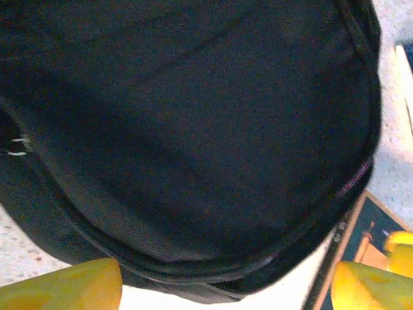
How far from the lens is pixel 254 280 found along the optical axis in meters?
0.171

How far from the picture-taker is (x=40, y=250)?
0.200 metres

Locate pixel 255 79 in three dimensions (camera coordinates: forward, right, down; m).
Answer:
(0.237, 0.037, -0.056)

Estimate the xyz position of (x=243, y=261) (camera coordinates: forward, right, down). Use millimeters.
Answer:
(167, 20, 57)

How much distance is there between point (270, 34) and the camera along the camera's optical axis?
24.8 cm

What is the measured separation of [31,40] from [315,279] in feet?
0.965

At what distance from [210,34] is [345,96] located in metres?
0.118

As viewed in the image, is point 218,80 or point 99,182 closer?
point 99,182

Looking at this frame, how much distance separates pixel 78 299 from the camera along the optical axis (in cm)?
7.0

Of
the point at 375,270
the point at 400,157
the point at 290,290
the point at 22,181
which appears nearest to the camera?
the point at 375,270

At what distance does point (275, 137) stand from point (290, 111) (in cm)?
2.9

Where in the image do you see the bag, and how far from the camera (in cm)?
(172, 104), 21.2 cm

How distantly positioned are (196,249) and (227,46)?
5.81 inches

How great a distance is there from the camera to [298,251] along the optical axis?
0.626ft

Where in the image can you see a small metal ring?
(16, 147)

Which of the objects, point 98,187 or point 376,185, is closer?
point 98,187

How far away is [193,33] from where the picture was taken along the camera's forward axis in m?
0.224

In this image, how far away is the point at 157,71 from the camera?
213 mm

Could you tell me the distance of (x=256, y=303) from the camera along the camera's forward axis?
0.265 metres
